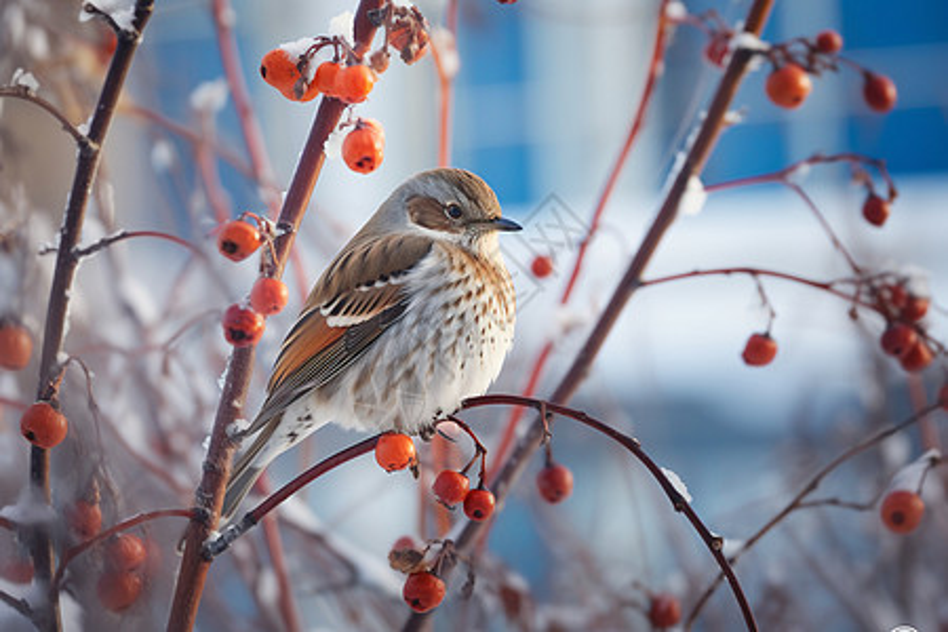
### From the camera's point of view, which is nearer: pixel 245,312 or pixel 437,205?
pixel 245,312

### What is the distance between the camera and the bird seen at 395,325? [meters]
0.559 m

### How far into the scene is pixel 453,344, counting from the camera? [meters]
0.556 m

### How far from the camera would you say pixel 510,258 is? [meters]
0.590 m

